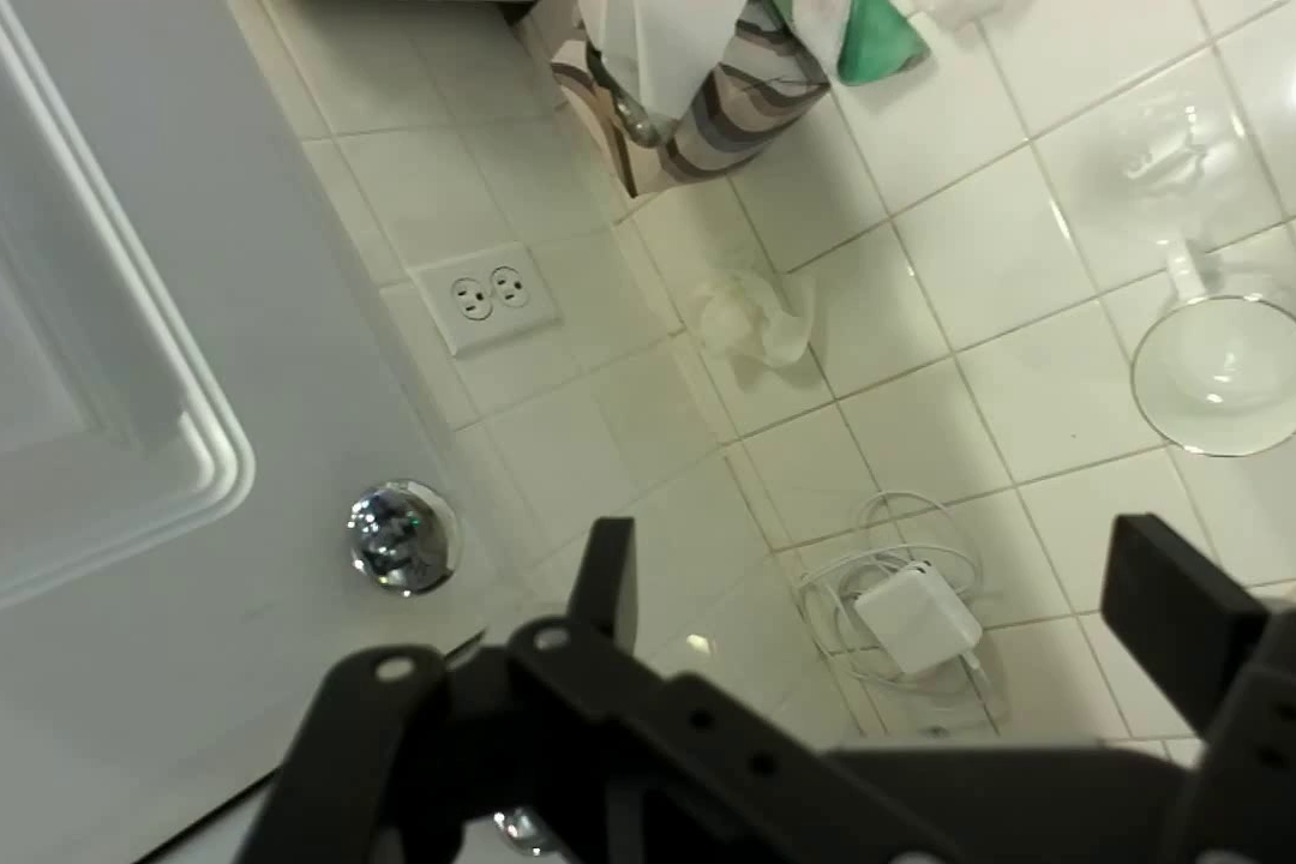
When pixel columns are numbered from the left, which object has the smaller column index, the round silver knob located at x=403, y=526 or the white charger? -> the round silver knob
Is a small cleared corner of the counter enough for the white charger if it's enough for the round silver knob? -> no
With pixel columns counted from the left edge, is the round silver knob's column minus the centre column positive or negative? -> negative
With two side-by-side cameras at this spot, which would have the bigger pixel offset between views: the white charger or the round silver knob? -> the round silver knob
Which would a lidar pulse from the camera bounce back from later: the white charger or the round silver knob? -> the white charger
